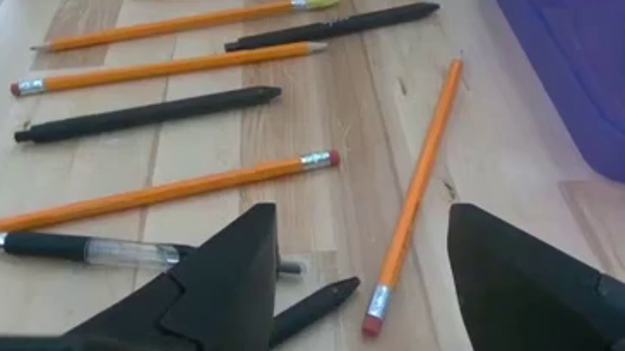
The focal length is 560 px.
The fingertips will meet the slim black pen at (110,252) after a gripper-frame move of 0.098 m to the left, 0.079 m down and 0.110 m forward.
